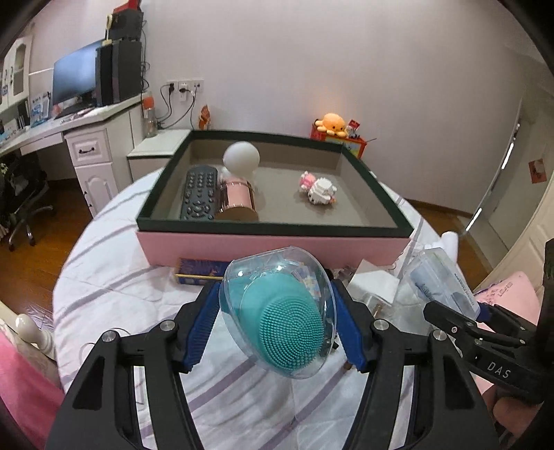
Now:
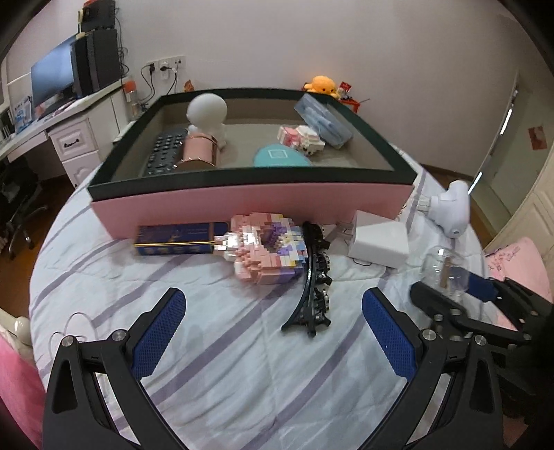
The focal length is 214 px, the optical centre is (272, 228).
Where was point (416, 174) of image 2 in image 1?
[412, 229]
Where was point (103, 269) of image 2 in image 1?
[142, 291]
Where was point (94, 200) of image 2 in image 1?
[140, 230]
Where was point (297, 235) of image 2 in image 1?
[314, 279]
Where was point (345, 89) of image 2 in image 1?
[353, 127]
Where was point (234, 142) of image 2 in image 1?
[261, 187]
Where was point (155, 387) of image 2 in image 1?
[194, 394]
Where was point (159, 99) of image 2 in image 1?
[189, 132]
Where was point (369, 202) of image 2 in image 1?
[372, 252]
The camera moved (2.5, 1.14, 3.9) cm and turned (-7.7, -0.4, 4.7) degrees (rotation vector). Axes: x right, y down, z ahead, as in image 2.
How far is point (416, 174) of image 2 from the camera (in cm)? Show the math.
Match in image 1: (412, 229)
Lens distortion: too large to triangulate
Estimated depth ≈ 16.0 cm
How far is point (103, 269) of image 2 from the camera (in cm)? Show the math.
Match in image 1: (142, 291)
Lens distortion: too large to triangulate
Estimated depth ≈ 13.2 cm
